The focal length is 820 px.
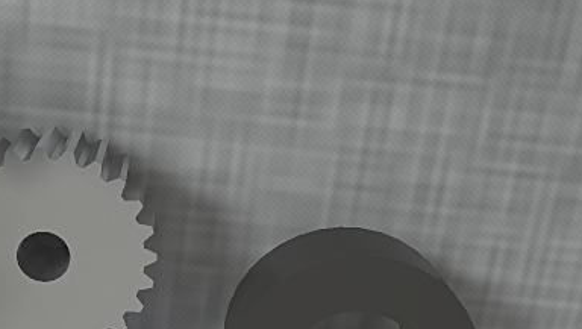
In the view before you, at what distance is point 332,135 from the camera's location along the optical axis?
20.4 centimetres

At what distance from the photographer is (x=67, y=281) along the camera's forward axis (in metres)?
0.182

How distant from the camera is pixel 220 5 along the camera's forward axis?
0.627ft

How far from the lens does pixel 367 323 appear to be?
0.219 m

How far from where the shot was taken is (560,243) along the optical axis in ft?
0.721

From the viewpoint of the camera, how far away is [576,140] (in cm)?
21.3

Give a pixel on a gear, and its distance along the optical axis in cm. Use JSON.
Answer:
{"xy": [34, 272], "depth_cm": 18.4}

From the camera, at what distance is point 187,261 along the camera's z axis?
20.7 cm

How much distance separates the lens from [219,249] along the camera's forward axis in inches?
8.17
